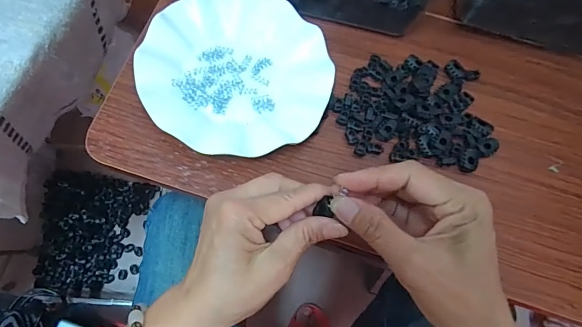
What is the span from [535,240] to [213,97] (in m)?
0.323

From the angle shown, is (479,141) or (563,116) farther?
(563,116)

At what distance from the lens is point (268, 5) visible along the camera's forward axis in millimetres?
390

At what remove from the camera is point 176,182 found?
1.088 ft

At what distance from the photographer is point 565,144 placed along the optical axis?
1.357 ft

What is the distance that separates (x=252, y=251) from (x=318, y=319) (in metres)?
0.580

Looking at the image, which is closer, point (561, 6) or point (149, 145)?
point (149, 145)

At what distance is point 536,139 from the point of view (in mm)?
412

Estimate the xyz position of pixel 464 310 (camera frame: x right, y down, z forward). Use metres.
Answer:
(0.097, 0.084, 0.229)

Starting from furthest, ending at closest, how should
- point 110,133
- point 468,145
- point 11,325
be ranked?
point 11,325 → point 468,145 → point 110,133

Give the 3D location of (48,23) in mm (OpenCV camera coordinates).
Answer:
(-273, -158, 385)

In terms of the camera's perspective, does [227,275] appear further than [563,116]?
No

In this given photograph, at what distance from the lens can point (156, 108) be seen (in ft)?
1.074

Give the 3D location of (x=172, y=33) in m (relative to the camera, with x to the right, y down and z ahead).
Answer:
(-0.122, -0.132, 0.365)

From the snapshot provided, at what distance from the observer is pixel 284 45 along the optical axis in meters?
0.385

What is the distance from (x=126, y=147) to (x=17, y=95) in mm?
160

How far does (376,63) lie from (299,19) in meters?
0.093

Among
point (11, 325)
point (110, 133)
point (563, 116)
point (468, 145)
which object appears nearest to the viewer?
point (110, 133)

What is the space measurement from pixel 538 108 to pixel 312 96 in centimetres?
23.8

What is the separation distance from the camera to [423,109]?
0.380 meters

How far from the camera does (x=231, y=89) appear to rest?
14.37 inches

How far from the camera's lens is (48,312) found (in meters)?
0.536

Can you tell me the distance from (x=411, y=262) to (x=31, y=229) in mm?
783
